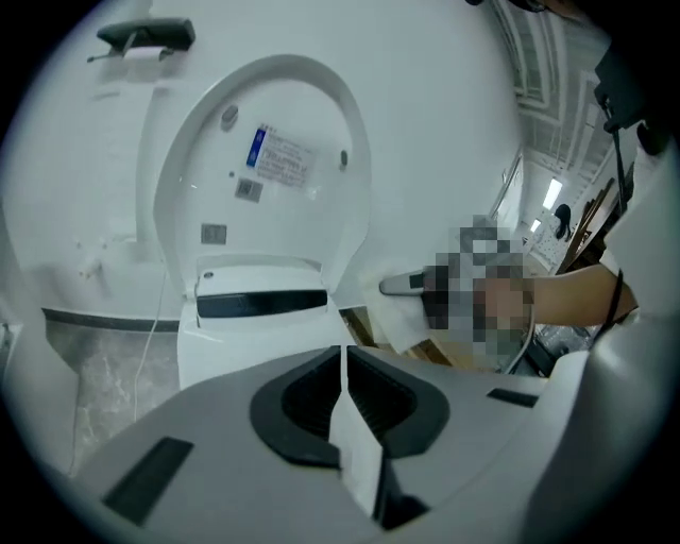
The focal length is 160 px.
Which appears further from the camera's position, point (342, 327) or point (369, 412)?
point (342, 327)

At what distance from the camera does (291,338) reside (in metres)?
0.339

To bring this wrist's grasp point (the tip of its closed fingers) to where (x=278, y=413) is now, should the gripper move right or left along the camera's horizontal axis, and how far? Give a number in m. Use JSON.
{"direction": "left", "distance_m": 0.030}

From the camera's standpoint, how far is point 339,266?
0.447 meters

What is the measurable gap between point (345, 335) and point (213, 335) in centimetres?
30.9

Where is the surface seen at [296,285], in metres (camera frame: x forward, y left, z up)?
(0.383, 0.107, -0.036)

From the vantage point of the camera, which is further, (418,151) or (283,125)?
(418,151)

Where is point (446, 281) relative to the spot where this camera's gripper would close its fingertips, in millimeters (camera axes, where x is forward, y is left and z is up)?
(68, -124, 40)

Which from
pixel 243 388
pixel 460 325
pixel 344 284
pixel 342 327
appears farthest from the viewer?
pixel 344 284

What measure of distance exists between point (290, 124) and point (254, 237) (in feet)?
0.835

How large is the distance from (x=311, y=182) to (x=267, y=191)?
105 millimetres

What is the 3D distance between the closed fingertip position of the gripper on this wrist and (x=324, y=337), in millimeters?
297

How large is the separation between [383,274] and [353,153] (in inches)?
12.43

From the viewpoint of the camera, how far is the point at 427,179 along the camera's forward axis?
71.5 centimetres

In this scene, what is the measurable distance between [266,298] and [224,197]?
220 mm

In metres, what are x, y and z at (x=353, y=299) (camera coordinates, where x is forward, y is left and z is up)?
(1.035, -0.083, -0.188)

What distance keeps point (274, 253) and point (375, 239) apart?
1.820ft

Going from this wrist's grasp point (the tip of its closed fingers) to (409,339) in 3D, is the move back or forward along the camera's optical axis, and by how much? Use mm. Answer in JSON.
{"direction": "forward", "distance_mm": 95}

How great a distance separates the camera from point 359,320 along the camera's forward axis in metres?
1.028

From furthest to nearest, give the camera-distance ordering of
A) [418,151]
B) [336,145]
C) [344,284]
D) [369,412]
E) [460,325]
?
[344,284], [418,151], [336,145], [460,325], [369,412]

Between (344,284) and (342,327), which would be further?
(344,284)

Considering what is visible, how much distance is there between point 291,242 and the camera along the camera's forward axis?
374mm

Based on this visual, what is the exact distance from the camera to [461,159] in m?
0.752

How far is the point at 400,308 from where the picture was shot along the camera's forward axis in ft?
0.745

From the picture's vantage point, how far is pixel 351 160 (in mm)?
354

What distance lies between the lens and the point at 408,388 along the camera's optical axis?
0.057m

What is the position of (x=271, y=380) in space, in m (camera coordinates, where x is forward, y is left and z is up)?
(0.062, 0.032, -0.052)
